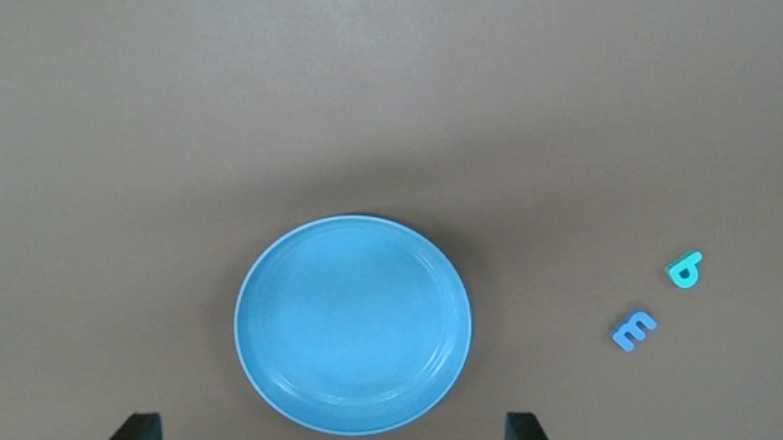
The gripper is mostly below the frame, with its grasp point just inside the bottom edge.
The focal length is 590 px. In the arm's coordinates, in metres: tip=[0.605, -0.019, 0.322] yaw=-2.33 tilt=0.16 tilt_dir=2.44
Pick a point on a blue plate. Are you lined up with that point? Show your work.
Blue plate: pixel (354, 324)
Spot straight below the gripper: (355, 183)
Error right in the picture ≈ -0.003 m
Error up in the picture ≈ -0.123 m
Picture right, in the arm's axes = (cos(yaw), sin(yaw)) = (cos(-2.33), sin(-2.33)) = (-0.688, -0.725)
Picture up, in the arm's axes = (-sin(yaw), cos(yaw)) = (0.725, -0.688)
Move = error right · picture right + error up · picture up = -0.003 · (-0.688, -0.725) + (-0.123) · (0.725, -0.688) = (-0.087, 0.087) m
New position = tip + move = (0.605, -0.019) + (-0.087, 0.087) = (0.518, 0.068) m
Distance to move = √((-0.087)² + 0.087²) = 0.123 m
Lined up (within 0.02 m)? 0.123 ≥ 0.02, so no
